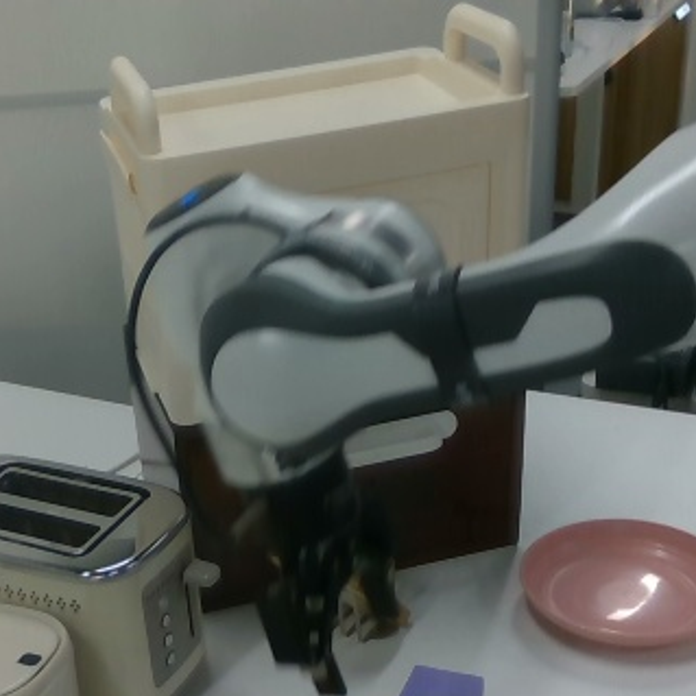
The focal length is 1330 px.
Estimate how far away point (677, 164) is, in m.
0.622
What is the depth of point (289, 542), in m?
0.873
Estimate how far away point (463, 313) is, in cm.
64.1
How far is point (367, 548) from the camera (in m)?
0.933
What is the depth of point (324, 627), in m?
0.893
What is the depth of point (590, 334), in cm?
62.7
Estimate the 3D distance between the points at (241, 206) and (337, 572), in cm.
25.7
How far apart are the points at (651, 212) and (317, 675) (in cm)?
40.5
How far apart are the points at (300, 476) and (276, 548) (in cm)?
5.1
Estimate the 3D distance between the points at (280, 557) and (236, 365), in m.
0.222
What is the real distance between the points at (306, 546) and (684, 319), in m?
0.317
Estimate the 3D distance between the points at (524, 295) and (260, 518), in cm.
29.3
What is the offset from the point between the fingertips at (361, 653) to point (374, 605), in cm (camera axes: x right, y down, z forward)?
1.2, -3.3, 2.8
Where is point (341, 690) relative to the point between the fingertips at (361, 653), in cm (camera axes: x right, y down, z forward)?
-1.8, 2.1, -4.1
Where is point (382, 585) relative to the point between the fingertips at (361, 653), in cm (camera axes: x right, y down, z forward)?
1.7, -4.8, 1.2
